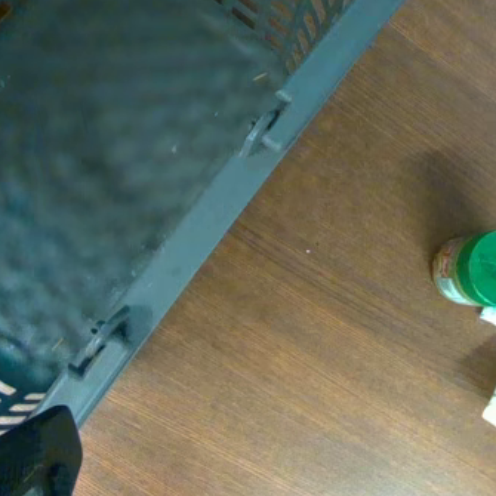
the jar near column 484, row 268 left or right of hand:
Right.
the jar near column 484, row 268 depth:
40.5 cm.
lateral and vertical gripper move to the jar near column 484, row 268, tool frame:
Right: 13.9 cm and down: 11.3 cm.
